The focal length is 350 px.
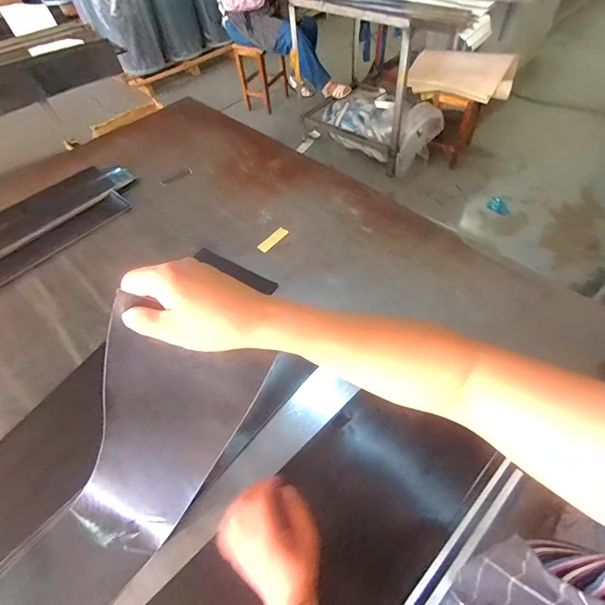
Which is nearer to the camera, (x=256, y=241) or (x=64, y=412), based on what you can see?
(x=64, y=412)

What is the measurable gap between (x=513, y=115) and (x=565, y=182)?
514 millimetres

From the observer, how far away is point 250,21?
2173 millimetres

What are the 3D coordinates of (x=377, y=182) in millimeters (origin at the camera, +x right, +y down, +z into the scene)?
(504, -804, 2308)

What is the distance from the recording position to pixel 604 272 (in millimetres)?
1433

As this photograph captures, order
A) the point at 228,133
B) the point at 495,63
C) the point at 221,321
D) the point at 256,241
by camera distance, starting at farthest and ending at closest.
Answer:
1. the point at 495,63
2. the point at 228,133
3. the point at 256,241
4. the point at 221,321

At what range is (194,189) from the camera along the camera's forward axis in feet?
3.214

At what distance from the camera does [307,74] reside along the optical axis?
7.569 ft

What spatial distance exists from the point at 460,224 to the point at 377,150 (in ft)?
2.243

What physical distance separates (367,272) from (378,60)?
2.204 meters

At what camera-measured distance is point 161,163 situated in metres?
1.057

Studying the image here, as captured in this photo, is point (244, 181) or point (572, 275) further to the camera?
point (572, 275)

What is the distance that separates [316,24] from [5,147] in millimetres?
1917

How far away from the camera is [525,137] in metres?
2.064

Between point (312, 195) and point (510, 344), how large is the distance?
1.864ft

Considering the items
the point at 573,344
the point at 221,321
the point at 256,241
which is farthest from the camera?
the point at 256,241

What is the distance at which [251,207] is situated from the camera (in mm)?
901

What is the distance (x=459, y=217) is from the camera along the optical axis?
1904 mm

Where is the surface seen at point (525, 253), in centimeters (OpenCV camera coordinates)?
(112.0, -24.7, 171.4)

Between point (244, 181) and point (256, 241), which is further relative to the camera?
point (244, 181)

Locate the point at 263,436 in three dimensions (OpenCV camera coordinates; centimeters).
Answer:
(-6.6, 22.7, 60.9)

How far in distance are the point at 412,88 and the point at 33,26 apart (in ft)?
6.495

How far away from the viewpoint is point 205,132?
3.640ft
